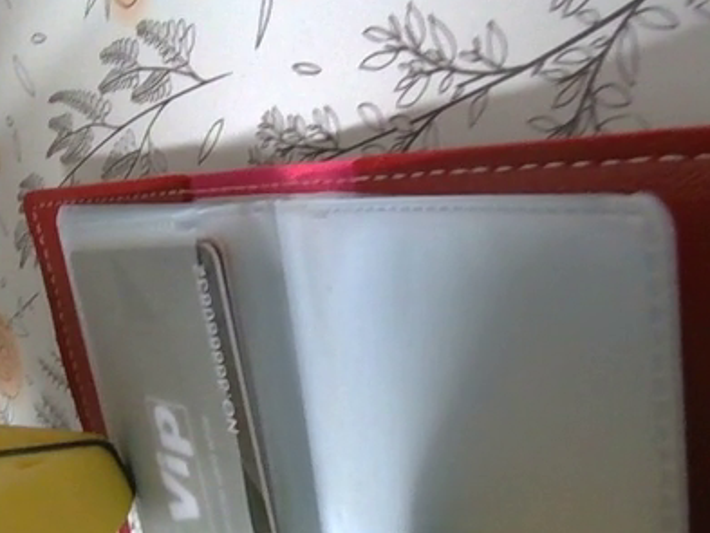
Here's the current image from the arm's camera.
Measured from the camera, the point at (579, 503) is 7 cm away.
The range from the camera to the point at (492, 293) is 8 cm.
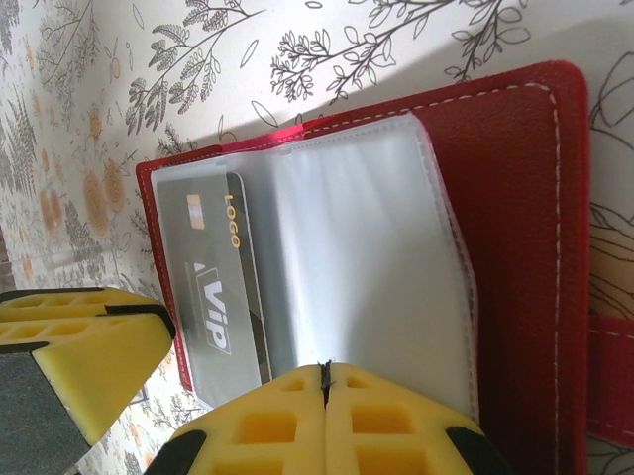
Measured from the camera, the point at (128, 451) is 30 cm away.
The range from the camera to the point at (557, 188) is 6 cm.
